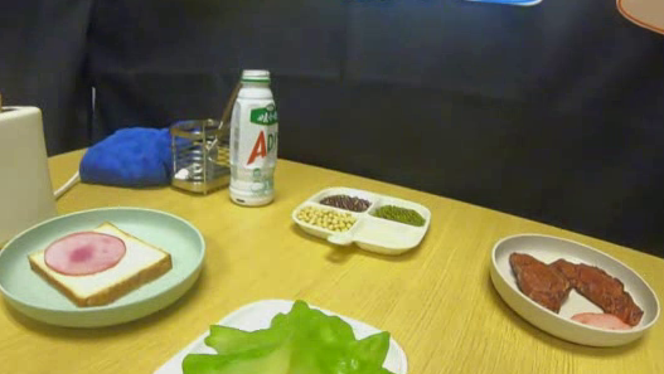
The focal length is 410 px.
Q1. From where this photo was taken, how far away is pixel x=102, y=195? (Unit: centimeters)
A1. 54.9 cm.

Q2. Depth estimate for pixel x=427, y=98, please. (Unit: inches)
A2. 25.5 in.

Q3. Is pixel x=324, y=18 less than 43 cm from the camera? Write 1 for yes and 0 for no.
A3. 0

